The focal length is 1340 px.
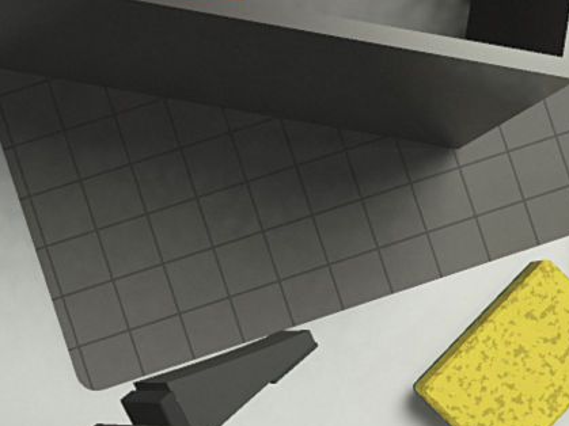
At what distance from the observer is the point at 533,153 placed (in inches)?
27.15

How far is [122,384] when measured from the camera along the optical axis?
671 millimetres

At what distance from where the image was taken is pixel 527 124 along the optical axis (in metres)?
0.690

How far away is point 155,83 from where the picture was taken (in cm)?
63.8

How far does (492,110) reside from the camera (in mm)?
558

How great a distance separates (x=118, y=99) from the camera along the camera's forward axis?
2.226 ft

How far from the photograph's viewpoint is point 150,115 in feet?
2.228
